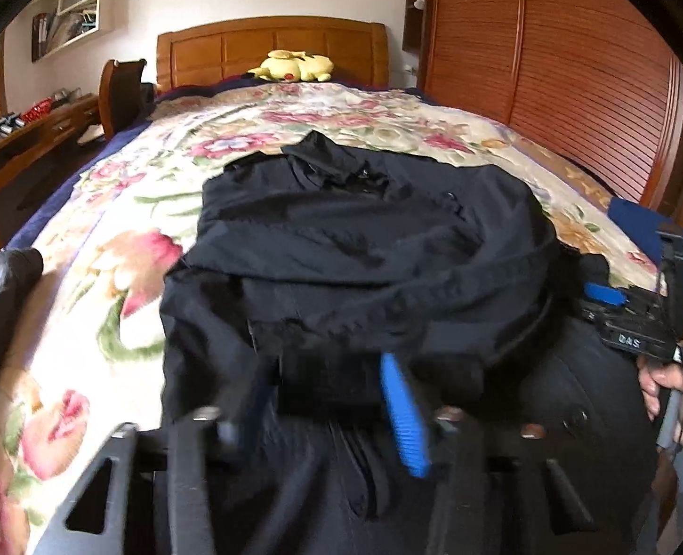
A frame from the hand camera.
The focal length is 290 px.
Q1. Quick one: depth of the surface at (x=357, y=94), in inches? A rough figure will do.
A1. Its depth is about 46 inches.

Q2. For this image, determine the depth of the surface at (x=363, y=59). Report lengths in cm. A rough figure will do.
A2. Approximately 142 centimeters.

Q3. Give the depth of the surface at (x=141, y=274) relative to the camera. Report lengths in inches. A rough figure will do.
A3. It's about 9 inches away.

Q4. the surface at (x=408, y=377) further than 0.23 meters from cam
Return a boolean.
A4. false

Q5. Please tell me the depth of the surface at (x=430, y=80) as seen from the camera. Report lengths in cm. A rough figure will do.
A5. Roughly 130 centimeters from the viewpoint.

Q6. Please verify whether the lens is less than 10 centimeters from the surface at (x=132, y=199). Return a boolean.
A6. false

